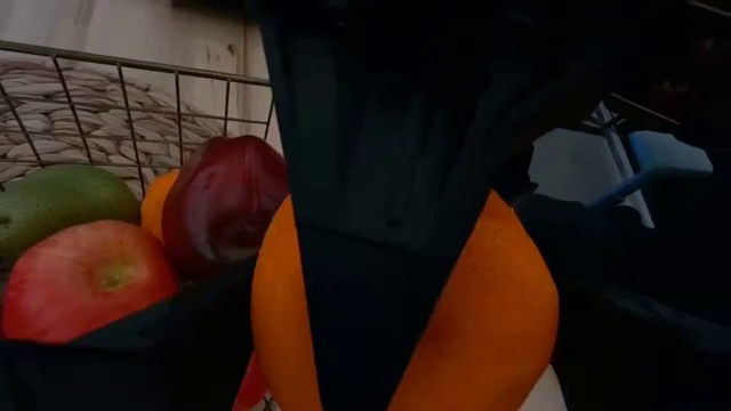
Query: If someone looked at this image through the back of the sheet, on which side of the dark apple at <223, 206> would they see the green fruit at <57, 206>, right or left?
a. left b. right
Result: b. right
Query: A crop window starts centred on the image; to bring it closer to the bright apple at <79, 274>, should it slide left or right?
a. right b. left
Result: b. left
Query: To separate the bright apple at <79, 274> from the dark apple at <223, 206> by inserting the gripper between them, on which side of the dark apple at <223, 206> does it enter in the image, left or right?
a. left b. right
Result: a. left
